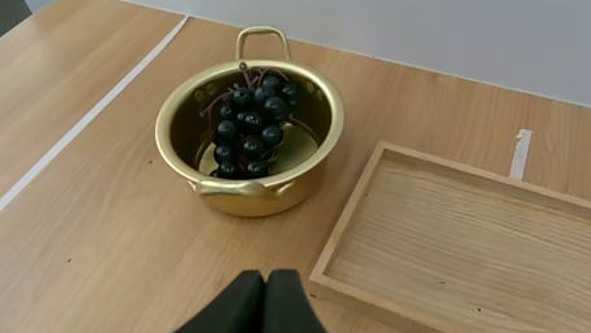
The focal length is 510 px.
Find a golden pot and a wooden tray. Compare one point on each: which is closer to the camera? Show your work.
Golden pot: pixel (315, 129), depth ≈ 50.1 cm
Wooden tray: pixel (555, 287), depth ≈ 39.5 cm
Depths: 39.5 < 50.1
Answer: wooden tray
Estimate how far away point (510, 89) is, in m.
0.563
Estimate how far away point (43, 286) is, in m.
0.422
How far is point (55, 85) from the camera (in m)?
0.600
